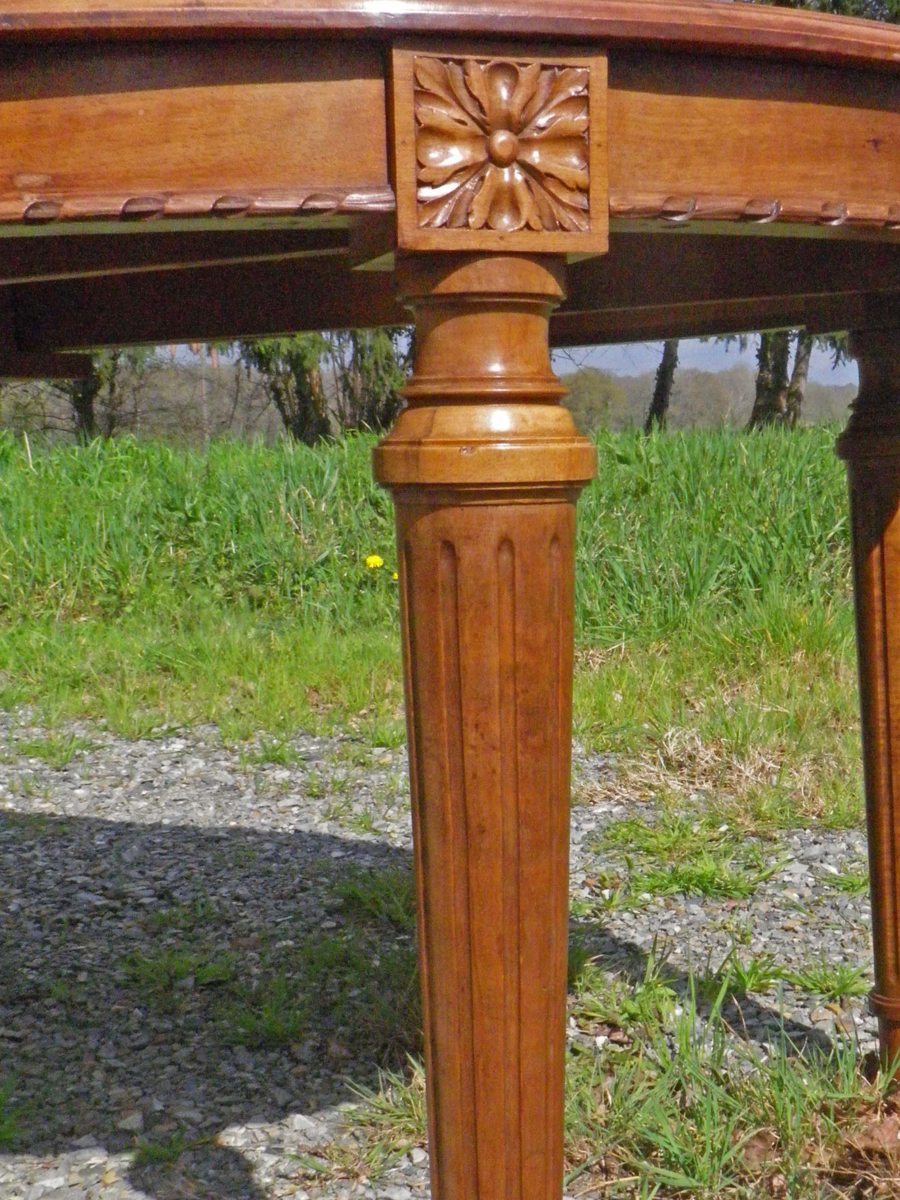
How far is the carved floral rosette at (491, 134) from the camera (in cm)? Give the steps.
Edges: (504, 58), (504, 232)
Real size ≈ 7.1 cm
Apparent size = 232 − 58 = 174 px
Focal length ≈ 1760 px
Depth = focal length × real size / apparent size = 1760 × 7.1 / 174 = 71.8 cm
